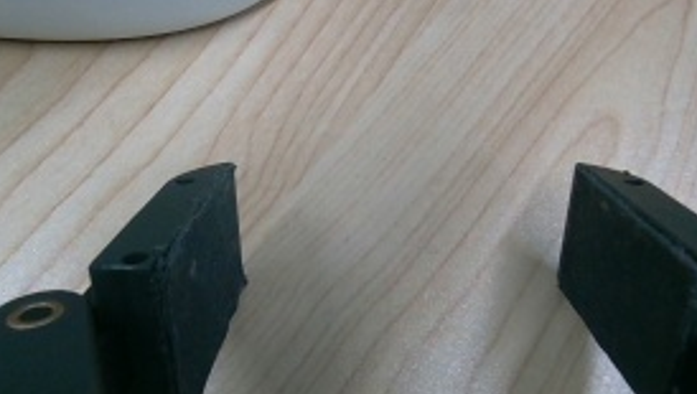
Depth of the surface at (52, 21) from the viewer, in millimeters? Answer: 128
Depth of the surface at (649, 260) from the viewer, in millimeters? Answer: 69
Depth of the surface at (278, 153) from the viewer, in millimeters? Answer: 120
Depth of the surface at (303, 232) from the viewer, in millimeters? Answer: 111
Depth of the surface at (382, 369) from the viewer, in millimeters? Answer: 98
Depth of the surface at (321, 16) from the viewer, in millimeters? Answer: 138
